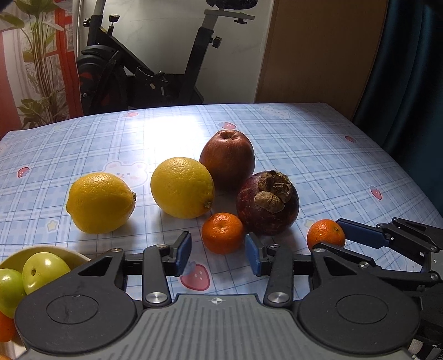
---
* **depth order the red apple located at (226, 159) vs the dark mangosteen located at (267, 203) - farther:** The red apple
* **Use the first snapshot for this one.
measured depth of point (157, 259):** 87 millimetres
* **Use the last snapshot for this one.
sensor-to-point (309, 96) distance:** 477 millimetres
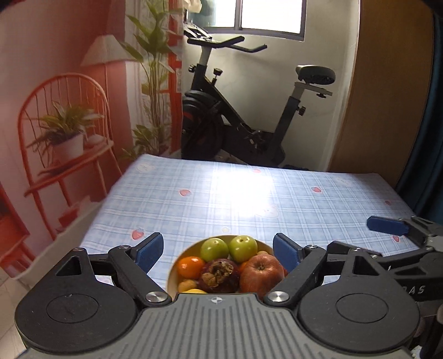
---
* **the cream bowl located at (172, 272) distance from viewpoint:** 257 millimetres
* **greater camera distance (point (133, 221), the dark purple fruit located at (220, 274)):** Point (133, 221)
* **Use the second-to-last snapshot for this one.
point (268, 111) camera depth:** 371 millimetres
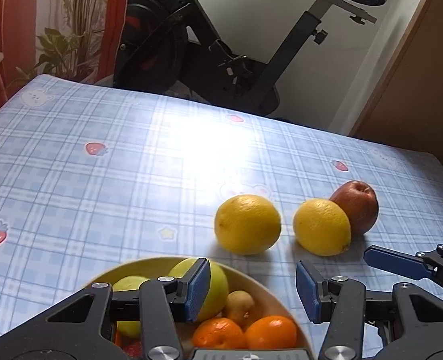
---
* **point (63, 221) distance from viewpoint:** 233 millimetres
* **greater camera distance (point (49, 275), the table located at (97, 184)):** The table located at (97, 184)
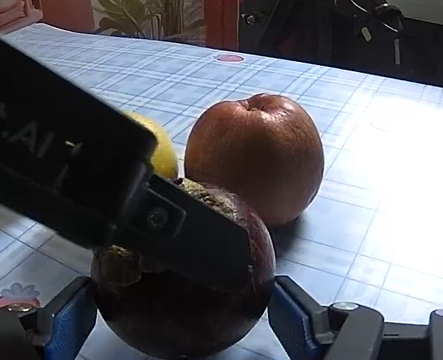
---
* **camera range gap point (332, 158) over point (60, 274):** 74 millimetres
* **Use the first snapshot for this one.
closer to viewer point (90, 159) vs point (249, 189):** Point (249, 189)
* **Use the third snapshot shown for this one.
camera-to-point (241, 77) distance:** 898 millimetres
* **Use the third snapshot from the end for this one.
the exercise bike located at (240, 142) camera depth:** 1118 millimetres
